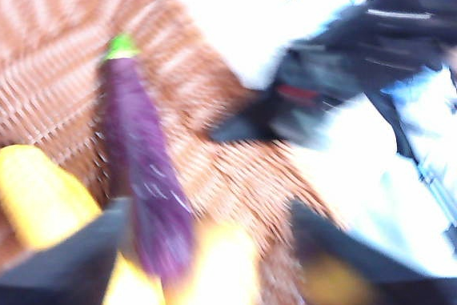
(1) Work out how far the gripper fingertips are from the purple eggplant.
A. 0.05 m
B. 0.10 m
C. 0.22 m
Solution: B.
(2) How far is the yellow corn cob at pixel <45, 203> displaced sideways from the gripper fingers?
A. 0.10 m left
B. 0.10 m right
Solution: A.
(3) Tell me how much farther the gripper must advance to line up with the yellow corn cob at pixel <45, 203>.
A. 0.23 m
B. 0.11 m
C. 0.16 m
D. 0.08 m
Solution: D.
